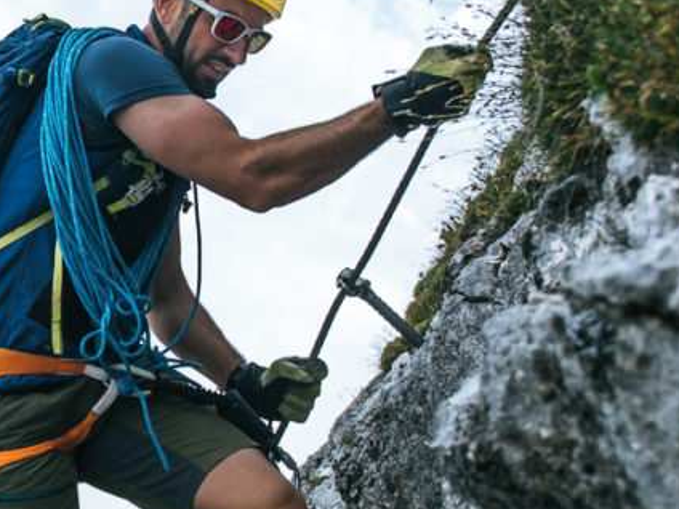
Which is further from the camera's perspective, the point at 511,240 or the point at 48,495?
the point at 511,240

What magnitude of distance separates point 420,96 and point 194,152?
101 centimetres

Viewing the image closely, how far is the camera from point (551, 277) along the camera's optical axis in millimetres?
7003

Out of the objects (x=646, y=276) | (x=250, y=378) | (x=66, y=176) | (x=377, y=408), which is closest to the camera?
(x=646, y=276)

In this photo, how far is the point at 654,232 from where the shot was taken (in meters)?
5.57

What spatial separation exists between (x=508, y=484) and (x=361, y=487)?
12.7 ft

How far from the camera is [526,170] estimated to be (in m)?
9.71

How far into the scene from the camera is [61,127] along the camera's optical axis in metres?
6.57

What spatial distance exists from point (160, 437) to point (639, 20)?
2.97m

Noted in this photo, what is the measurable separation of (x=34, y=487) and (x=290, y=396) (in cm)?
192

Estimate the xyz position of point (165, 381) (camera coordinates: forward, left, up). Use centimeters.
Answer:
(726, 93, -68)

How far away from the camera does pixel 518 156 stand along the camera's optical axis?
1056 cm

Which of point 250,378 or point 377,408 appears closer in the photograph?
point 250,378

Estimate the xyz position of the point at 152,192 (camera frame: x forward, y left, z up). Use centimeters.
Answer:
(691, 95, 32)

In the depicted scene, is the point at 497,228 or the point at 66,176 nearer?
the point at 66,176

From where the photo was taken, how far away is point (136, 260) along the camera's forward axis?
23.0 feet

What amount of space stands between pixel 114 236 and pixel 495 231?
3.47 metres

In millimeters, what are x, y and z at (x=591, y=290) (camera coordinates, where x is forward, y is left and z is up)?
(5169, -841, -131)

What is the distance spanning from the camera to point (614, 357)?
530cm

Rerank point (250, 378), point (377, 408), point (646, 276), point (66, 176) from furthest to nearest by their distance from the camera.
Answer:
1. point (377, 408)
2. point (250, 378)
3. point (66, 176)
4. point (646, 276)

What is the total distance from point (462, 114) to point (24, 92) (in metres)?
2.15

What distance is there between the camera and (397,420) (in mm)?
9442

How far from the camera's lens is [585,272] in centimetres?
524
